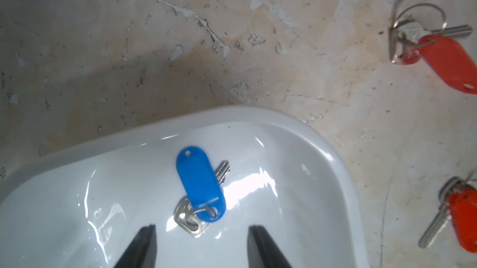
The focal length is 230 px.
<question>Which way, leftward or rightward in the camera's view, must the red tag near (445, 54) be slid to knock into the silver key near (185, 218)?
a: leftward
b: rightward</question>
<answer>a</answer>
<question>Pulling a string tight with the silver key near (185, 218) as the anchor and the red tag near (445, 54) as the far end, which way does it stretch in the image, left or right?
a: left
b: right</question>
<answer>b</answer>
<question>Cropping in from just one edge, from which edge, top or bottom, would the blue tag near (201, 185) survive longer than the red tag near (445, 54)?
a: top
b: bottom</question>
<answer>a</answer>
